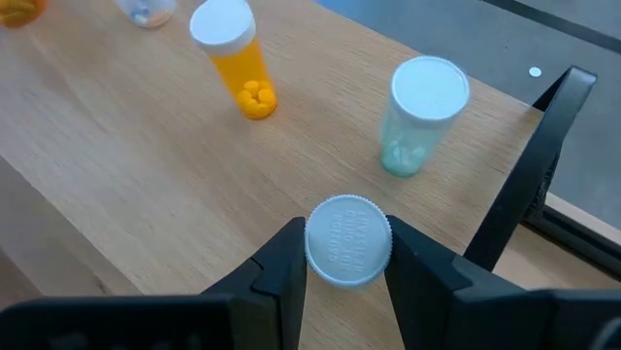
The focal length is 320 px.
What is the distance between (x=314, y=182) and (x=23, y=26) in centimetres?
24.3

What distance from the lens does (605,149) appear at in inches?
46.76

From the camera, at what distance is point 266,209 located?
0.162m

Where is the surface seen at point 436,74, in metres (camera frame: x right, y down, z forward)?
(0.042, -0.035, 0.108)

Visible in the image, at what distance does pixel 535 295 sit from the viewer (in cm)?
4.0

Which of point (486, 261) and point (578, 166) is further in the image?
point (578, 166)

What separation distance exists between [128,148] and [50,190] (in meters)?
0.049

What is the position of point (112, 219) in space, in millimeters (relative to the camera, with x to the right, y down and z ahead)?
(-109, 23, 168)

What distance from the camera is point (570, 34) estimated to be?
137.8cm

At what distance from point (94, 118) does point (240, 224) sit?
118 mm

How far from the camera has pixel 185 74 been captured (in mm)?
195

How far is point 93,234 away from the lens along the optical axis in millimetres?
166

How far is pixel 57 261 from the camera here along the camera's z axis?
0.314 m

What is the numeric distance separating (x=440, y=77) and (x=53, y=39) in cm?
25.6

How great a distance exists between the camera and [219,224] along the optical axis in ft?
0.531

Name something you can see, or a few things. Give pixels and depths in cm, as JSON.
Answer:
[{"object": "pale green bottle", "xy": [419, 121], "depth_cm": 10.5}, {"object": "orange bottle", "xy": [235, 60], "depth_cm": 13.4}, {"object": "medicine bottle", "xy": [348, 255], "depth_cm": 9.0}, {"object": "light-wood shelf", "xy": [117, 185], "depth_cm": 17.4}]

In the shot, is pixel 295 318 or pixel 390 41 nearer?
pixel 295 318

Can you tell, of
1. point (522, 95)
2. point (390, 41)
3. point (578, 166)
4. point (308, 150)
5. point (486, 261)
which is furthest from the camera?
point (522, 95)
